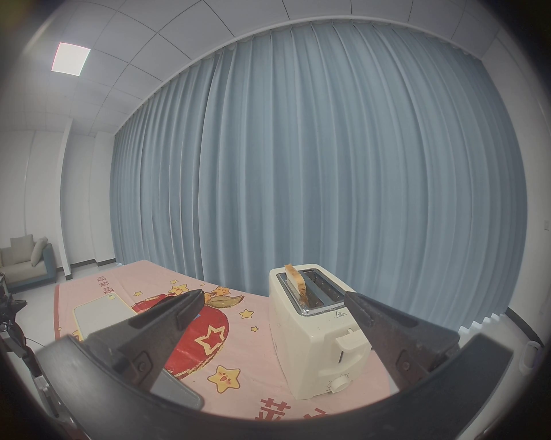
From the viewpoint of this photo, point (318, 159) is 87 centimeters away.
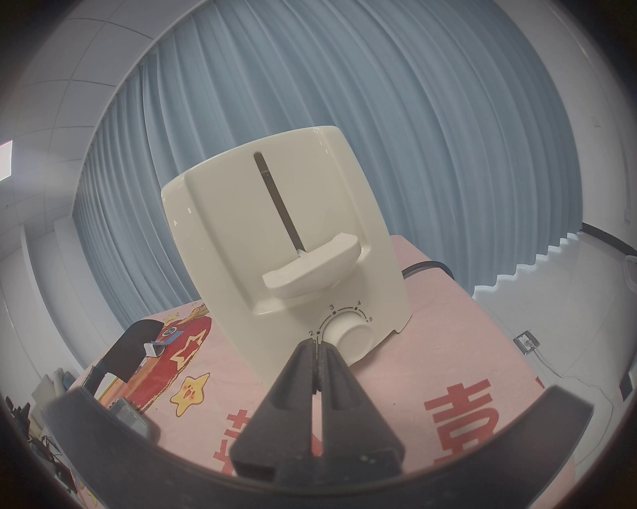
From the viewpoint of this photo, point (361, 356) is 9 centimeters away.
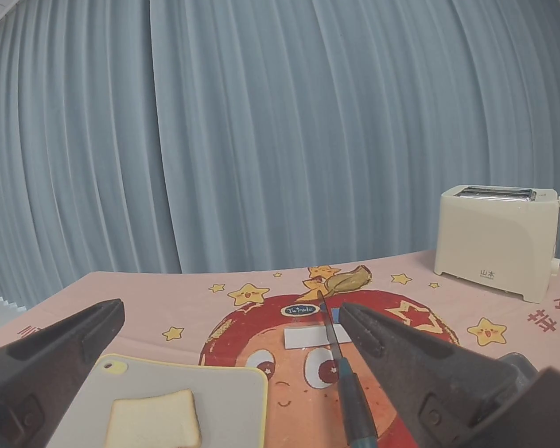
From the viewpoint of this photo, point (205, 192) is 100 centimeters away.
